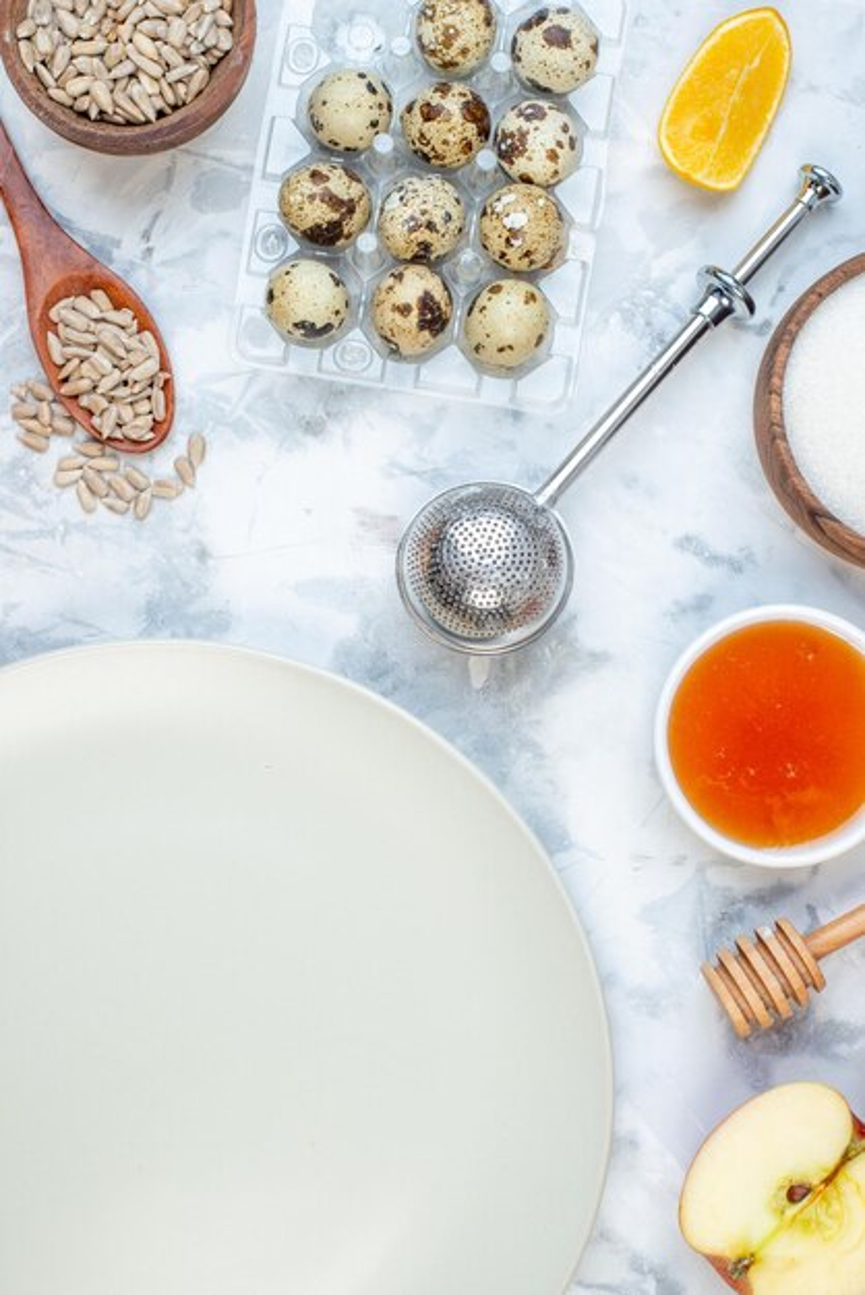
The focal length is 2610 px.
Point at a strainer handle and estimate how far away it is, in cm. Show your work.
Position in the image: (696, 327)
Edge pixels: (539, 501), (828, 174)
Apparent size = √((828 − 539)² + (501 − 174)²) = 436 px
Real size ≈ 14.3 cm
Depth = focal length × real size ÷ apparent size = 2610 × 14.3 ÷ 436 = 85.6 cm
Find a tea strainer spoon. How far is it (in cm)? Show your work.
Position in the image: (518, 530)
Edge pixels: (431, 634), (828, 174)
Apparent size = √((828 − 431)² + (634 − 174)²) = 608 px
Real size ≈ 19.9 cm
Depth = focal length × real size ÷ apparent size = 2610 × 19.9 ÷ 608 = 85.4 cm
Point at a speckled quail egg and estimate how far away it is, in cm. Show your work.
Position in the image: (412, 309)
Edge pixels: (402, 356), (421, 265)
Apparent size = √((421 − 402)² + (356 − 265)²) = 93 px
Real size ≈ 3.0 cm
Depth = focal length × real size ÷ apparent size = 2610 × 3.0 ÷ 93 = 84.2 cm
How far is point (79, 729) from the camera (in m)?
0.855
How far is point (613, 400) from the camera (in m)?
0.874
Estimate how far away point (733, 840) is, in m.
0.847
